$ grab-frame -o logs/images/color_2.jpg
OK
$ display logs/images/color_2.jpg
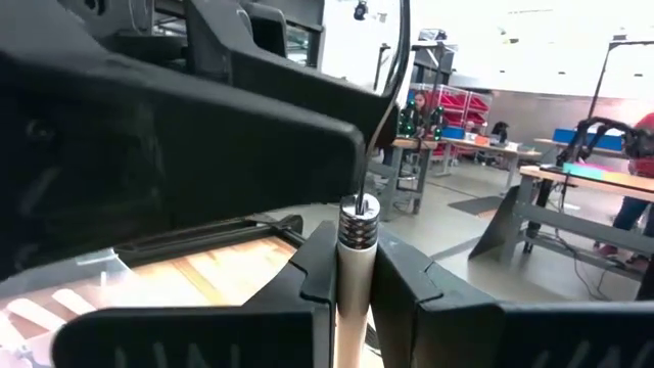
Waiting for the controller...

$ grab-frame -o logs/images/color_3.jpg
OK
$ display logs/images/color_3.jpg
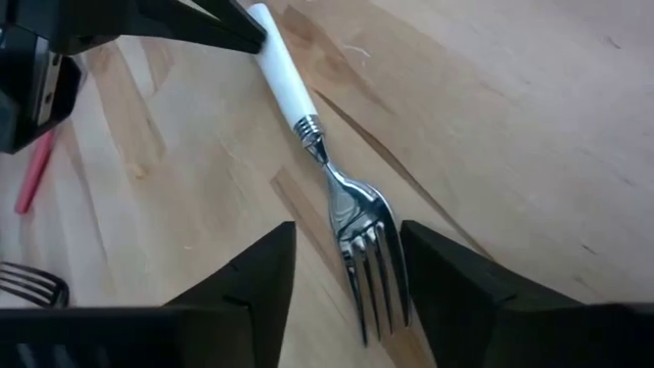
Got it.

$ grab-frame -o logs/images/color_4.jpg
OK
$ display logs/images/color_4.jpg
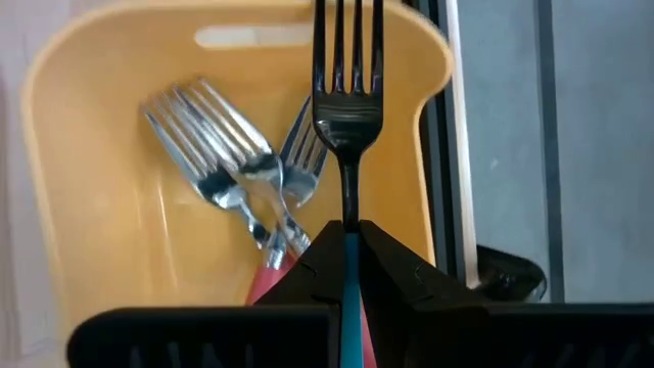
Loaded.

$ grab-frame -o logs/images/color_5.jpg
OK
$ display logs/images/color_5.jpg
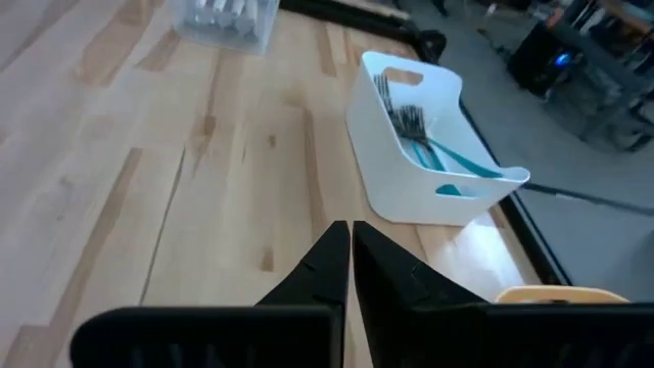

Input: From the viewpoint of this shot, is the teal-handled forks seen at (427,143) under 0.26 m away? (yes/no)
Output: No
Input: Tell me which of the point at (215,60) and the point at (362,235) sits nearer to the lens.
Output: The point at (362,235)
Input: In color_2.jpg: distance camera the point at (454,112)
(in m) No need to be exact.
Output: 5.6 m
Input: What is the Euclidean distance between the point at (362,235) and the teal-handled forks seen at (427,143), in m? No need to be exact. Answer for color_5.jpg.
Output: 0.4 m
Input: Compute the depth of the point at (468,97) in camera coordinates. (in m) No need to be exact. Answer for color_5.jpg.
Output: 2.7 m
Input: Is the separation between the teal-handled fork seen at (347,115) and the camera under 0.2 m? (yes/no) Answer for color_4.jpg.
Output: Yes
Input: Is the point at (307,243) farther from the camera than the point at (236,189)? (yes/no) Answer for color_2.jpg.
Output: Yes
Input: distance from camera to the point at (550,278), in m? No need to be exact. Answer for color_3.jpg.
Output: 0.1 m
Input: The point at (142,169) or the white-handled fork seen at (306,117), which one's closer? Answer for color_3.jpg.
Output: The white-handled fork seen at (306,117)
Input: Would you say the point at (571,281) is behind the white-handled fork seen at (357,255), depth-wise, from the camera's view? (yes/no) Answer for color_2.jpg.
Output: Yes
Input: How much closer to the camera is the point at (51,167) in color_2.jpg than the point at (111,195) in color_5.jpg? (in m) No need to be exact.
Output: 0.2 m
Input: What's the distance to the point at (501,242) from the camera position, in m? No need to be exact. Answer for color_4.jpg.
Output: 1.3 m
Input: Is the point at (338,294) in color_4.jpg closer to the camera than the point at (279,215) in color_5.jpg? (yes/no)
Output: Yes
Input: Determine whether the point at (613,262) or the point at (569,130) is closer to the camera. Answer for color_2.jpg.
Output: The point at (613,262)
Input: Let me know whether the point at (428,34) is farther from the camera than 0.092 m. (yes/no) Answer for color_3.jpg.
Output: Yes
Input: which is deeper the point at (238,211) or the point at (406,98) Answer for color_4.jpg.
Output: The point at (238,211)
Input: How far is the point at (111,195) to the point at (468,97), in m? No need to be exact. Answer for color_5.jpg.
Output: 2.8 m
